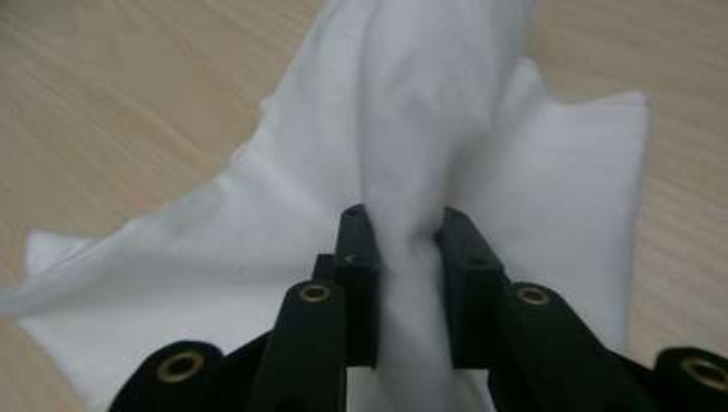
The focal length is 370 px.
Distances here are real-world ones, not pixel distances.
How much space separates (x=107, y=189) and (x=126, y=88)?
0.05 meters

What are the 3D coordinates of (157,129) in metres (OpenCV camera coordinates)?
(-0.093, -0.034, 0.167)

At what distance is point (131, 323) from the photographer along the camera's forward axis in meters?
0.09

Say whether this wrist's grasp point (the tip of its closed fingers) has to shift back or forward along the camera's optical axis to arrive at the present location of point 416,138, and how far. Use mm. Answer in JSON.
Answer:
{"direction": "back", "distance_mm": 29}

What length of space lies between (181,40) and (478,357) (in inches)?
7.75

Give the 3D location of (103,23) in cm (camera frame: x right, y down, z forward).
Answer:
(-13.9, -9.8, 19.8)

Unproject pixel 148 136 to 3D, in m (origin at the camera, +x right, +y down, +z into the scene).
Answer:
(-0.096, -0.031, 0.166)

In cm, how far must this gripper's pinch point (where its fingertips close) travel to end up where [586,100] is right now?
10.2

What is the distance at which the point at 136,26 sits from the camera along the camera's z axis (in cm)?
19.4

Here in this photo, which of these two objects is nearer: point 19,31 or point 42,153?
point 42,153

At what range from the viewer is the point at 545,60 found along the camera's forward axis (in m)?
0.16

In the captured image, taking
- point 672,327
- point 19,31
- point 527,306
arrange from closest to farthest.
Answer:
1. point 527,306
2. point 672,327
3. point 19,31

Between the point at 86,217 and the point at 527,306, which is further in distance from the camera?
the point at 86,217

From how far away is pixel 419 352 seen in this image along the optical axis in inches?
3.00

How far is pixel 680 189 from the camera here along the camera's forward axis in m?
0.13

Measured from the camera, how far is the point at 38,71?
0.619ft

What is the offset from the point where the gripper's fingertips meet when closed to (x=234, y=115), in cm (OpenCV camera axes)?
(-6.6, -4.7, 5.3)

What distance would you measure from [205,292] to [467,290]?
0.212 ft

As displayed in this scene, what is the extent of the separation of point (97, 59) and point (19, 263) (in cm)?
10.7

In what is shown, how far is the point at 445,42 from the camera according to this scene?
0.292 feet

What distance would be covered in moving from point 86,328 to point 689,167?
20.2cm

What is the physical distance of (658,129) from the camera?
142mm

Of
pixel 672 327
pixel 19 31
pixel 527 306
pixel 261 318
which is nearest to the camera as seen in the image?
pixel 527 306

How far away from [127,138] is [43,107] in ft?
0.17

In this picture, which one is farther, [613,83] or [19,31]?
[19,31]

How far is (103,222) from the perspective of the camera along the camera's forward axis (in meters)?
0.15

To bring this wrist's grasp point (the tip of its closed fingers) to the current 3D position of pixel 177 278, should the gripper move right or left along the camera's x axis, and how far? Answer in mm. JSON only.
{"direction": "left", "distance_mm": 57}
